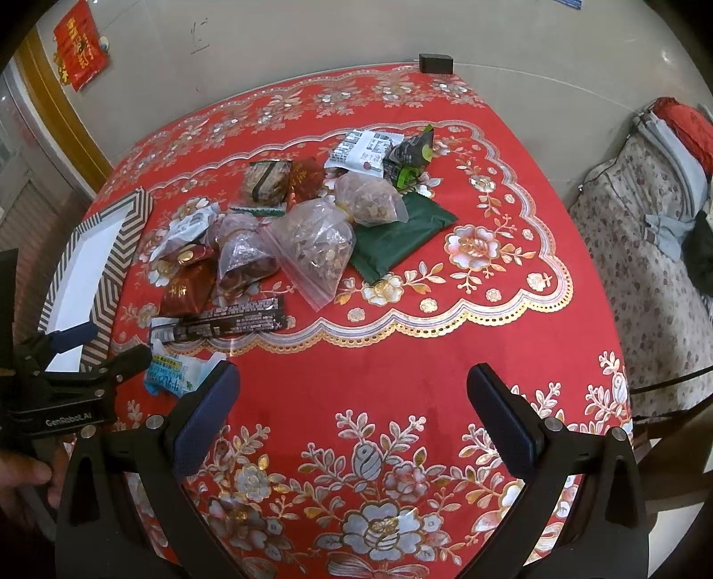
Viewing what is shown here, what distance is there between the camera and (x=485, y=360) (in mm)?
165

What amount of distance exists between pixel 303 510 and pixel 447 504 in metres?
0.092

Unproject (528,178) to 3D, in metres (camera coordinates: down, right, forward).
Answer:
(-0.122, 0.190, 0.236)

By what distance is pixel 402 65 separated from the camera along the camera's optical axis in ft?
1.435

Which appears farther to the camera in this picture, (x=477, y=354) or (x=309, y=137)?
(x=309, y=137)

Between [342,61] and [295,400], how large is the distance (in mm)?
652

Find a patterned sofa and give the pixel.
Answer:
(646, 250)

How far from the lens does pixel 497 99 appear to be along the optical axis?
1.694ft

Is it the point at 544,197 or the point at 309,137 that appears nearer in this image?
the point at 544,197

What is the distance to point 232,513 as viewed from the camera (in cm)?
13.3

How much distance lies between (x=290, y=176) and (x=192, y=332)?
0.522ft

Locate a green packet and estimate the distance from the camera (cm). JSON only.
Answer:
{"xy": [401, 236], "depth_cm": 21.1}

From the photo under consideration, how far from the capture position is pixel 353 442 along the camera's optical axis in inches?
6.06

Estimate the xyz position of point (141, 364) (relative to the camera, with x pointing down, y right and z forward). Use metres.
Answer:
(0.050, -0.146, 0.143)

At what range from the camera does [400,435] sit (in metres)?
0.152

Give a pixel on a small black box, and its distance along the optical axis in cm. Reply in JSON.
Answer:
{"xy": [436, 63], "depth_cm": 38.2}

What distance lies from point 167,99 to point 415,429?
0.820 m

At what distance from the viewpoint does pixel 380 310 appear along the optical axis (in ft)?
0.635

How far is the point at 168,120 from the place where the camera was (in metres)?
0.498

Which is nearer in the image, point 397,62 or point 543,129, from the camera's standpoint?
point 397,62
